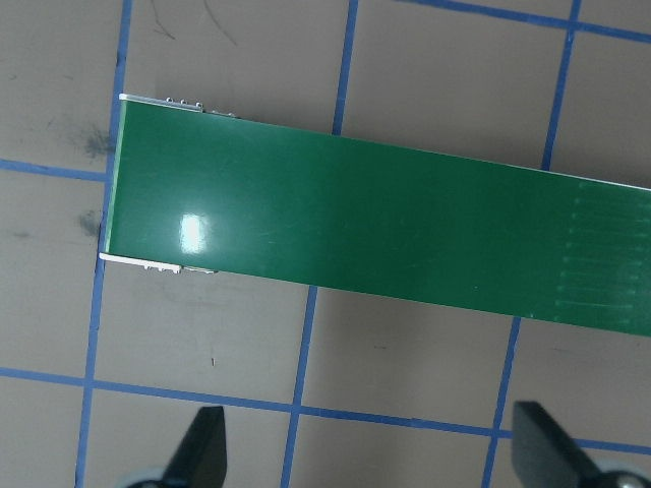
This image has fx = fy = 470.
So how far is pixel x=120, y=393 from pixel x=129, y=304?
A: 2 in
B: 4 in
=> B
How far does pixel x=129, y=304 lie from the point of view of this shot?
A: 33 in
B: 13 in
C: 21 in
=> C
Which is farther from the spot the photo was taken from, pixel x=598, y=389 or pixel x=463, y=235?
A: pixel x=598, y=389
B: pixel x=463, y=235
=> A
